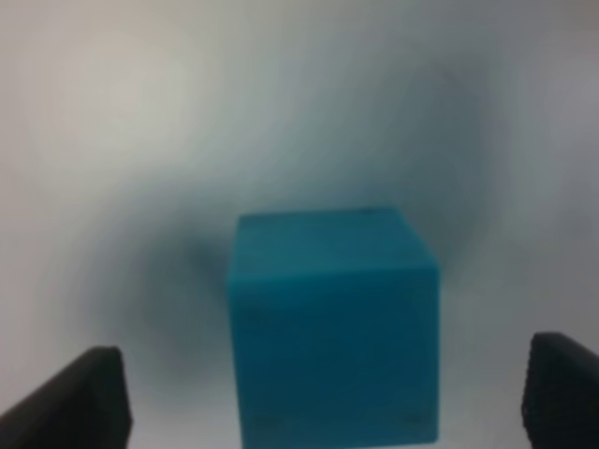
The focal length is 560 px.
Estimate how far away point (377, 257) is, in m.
0.108
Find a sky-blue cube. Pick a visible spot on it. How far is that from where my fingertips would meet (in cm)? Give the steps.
Where the fingertips would meet: pixel (319, 372), depth ≈ 12.0 cm
Sky-blue cube: pixel (333, 327), depth ≈ 10.5 cm
Forward = object depth - fingertip depth = 10.5 - 12.0 = -1.5 cm
Right of the fingertips ≈ 0.2 cm
Down from the fingertips ≈ -1.2 cm
Distance = √(forward² + right² + down²) = √((-1.5)² + 0.2² + (-1.2)²) = 1.9 cm
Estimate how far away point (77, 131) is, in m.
0.133
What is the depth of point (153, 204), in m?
0.139
